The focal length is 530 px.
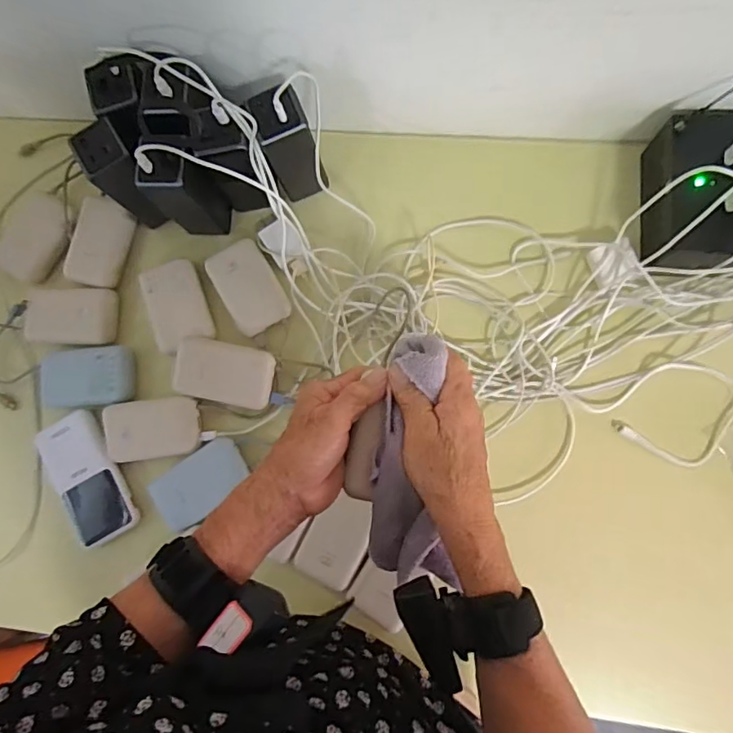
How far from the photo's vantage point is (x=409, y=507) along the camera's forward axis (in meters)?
0.396

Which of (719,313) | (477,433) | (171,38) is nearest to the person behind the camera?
(477,433)

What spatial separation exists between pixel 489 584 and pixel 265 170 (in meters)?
0.408

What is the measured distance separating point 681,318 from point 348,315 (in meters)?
0.349

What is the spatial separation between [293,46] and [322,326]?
0.876 feet

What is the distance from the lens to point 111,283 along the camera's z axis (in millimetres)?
615

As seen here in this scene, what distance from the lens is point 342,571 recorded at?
21.33 inches

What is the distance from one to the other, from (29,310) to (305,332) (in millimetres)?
325

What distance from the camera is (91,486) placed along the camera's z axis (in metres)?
0.592

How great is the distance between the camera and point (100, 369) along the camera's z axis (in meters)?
0.590

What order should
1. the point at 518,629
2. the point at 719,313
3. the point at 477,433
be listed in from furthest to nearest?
the point at 719,313 → the point at 477,433 → the point at 518,629

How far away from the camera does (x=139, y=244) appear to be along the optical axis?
625 millimetres

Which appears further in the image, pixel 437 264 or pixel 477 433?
pixel 437 264

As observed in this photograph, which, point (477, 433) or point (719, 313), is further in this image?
point (719, 313)

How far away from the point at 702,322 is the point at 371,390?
1.264ft

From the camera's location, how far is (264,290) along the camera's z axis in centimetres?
58.6

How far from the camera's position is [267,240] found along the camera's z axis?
0.593m

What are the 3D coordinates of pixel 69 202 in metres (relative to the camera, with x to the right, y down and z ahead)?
(-0.333, -0.185, 0.595)

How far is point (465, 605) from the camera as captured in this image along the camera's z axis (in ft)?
1.155

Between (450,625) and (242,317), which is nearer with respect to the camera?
(450,625)

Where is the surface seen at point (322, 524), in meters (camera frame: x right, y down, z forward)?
(-0.046, 0.163, 0.546)

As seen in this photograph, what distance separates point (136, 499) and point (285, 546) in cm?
18.2

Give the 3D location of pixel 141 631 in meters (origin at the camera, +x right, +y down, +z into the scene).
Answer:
(-0.139, 0.164, 0.328)
